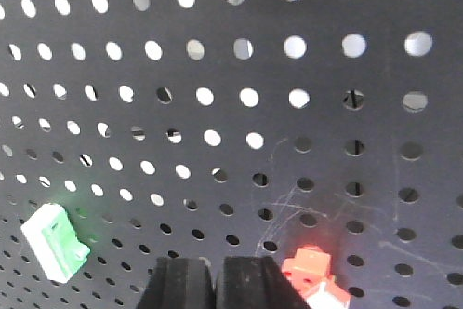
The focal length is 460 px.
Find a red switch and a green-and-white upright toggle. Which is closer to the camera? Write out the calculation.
Red switch: at (315, 281), depth ≈ 17.9 cm
Green-and-white upright toggle: at (54, 242), depth ≈ 22.5 cm
Compare the depths: 17.9 < 22.5
Closer to the camera: red switch
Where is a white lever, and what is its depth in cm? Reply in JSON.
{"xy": [325, 302], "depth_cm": 17.8}
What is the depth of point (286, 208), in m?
0.175
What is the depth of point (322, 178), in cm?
16.0
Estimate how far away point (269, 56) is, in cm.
14.1
